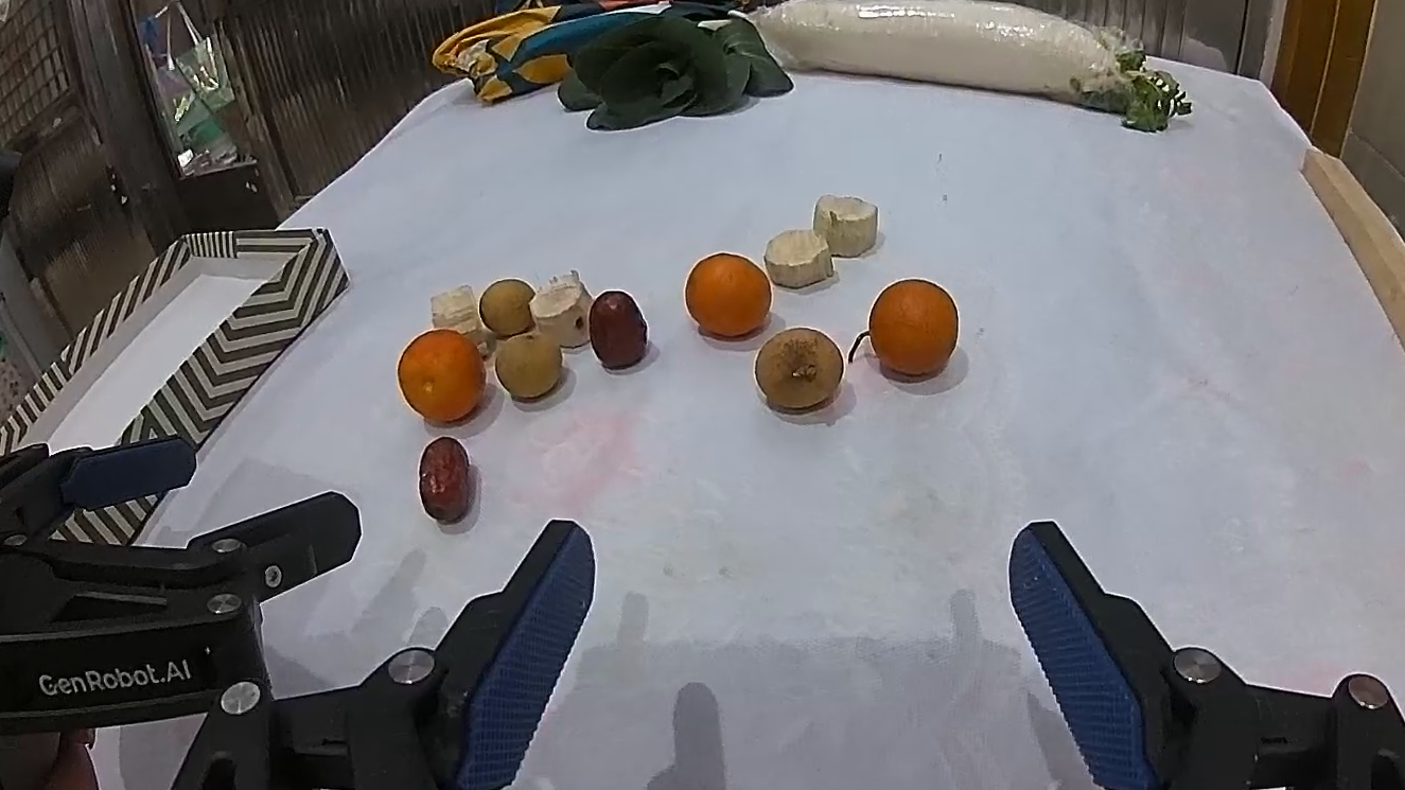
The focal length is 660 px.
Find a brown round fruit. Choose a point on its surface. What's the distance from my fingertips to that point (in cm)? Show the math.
Where the fingertips would meet: pixel (796, 542), depth ≈ 12.9 cm
Brown round fruit: pixel (800, 367), depth ≈ 20.7 cm
Ahead = object depth - fingertip depth = 20.7 - 12.9 = 7.8 cm
Right of the fingertips ≈ 0.2 cm
Down from the fingertips ≈ -3.5 cm
Straight-line distance = √(ahead² + right² + down²) = √(7.8² + 0.2² + (-3.5)²) = 8.6 cm
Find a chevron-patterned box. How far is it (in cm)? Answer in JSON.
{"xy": [269, 319], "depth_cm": 25.5}
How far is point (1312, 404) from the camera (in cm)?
20.2
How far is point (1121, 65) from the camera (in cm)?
39.8
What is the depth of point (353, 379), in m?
0.248
